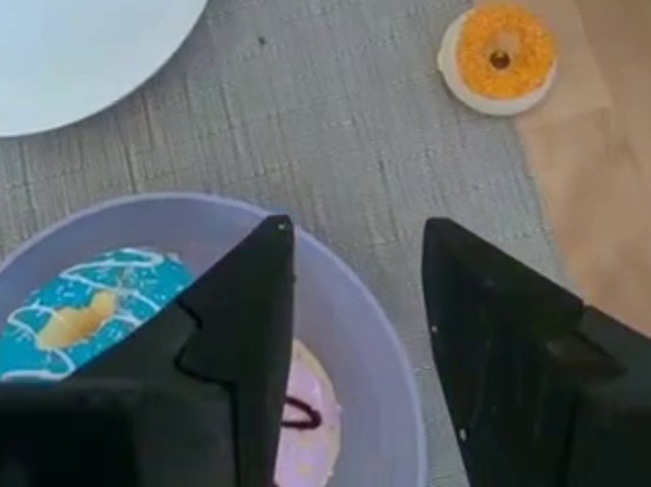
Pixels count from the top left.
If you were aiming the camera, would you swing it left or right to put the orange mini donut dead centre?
Right
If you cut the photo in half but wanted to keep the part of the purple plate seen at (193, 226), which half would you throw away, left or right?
Right
